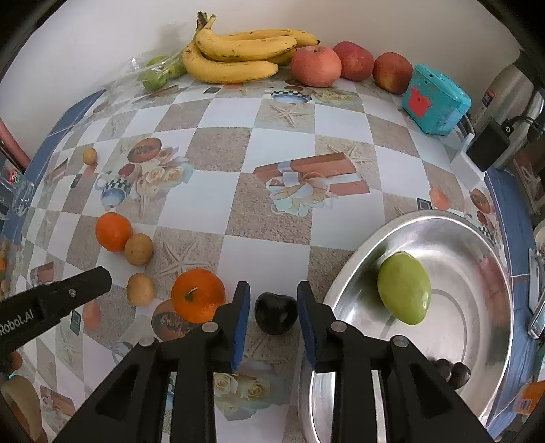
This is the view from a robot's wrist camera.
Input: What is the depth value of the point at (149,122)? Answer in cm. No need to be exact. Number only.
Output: 22
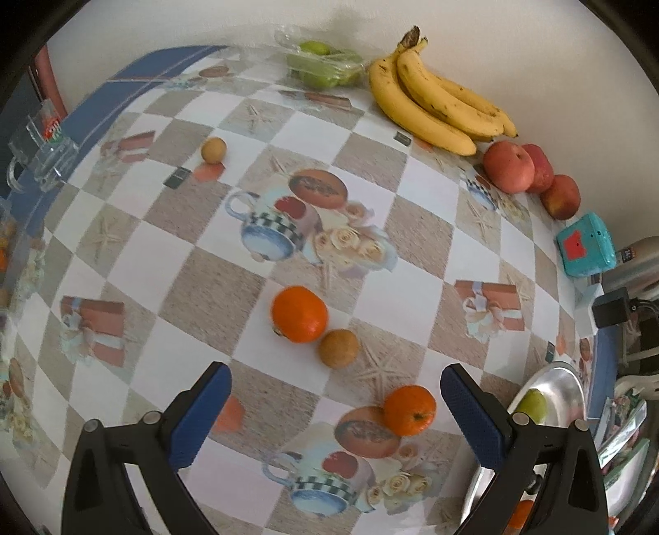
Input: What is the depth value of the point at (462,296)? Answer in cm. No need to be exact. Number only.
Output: 20
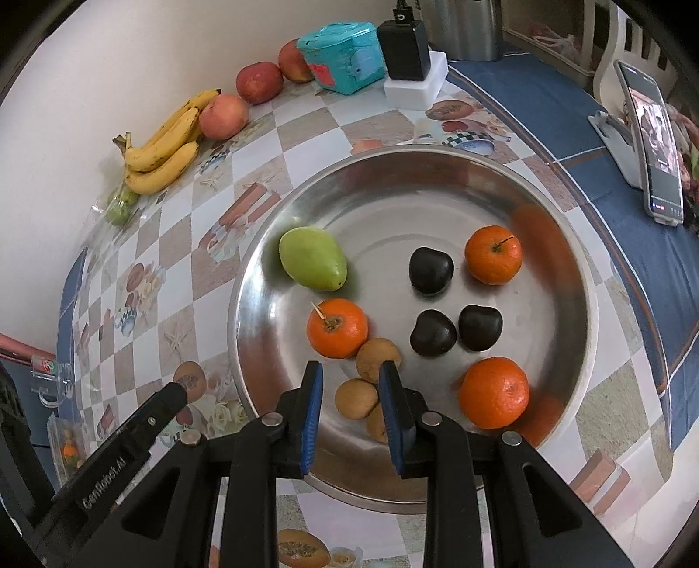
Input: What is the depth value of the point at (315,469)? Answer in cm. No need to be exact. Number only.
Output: 13
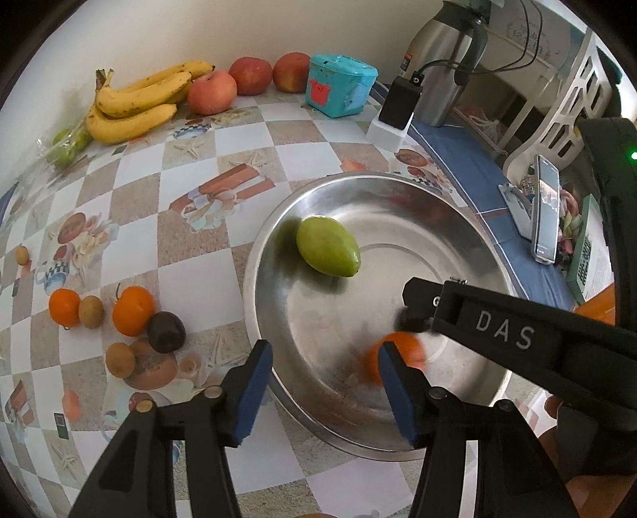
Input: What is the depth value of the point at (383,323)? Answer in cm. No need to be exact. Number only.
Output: 18
